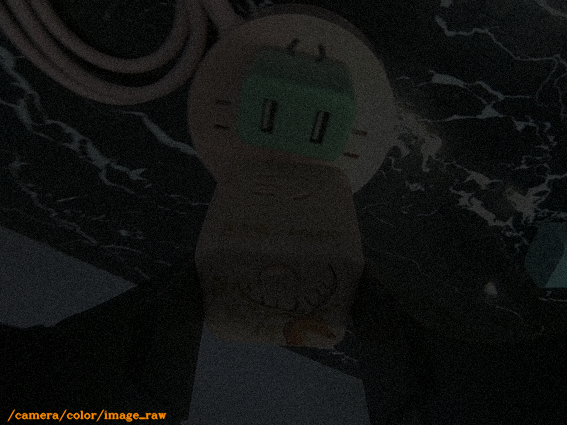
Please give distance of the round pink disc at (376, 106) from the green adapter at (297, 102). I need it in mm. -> 55 mm
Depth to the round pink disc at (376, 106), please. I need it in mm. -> 155 mm
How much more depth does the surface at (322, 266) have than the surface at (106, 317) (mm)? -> 34 mm
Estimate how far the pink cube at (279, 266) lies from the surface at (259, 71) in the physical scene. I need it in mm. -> 65 mm
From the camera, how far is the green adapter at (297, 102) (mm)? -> 116 mm
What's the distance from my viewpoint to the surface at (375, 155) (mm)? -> 169 mm
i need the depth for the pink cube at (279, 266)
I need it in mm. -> 111 mm
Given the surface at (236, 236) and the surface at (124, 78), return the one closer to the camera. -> the surface at (236, 236)
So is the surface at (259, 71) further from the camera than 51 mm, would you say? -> yes
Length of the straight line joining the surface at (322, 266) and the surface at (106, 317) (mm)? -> 63 mm
